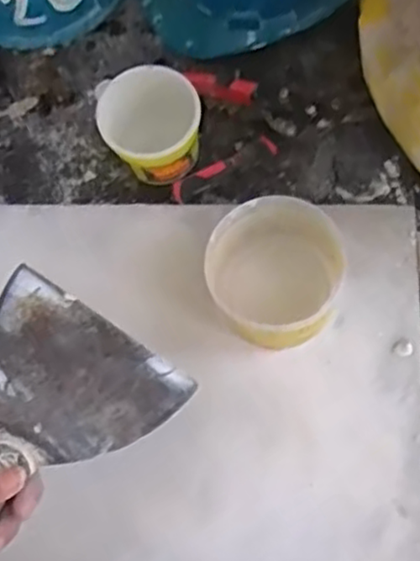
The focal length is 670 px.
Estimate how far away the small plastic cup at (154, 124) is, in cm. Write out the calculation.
Edge pixels: (148, 64), (148, 184)
Actual span ≈ 11.5 cm
Apparent span = 184 - 64 = 120 px
Distance from the camera = focal length * actual span / apparent span = 670 * 11.5 / 120 = 64.2 cm
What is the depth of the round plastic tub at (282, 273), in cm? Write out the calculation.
Edge pixels: (274, 196), (275, 350)
Actual span ≈ 13.7 cm
Apparent span = sqrt((275 - 274)^2 + (350 - 196)^2) = 154 px
Distance from the camera = focal length * actual span / apparent span = 670 * 13.7 / 154 = 59.6 cm
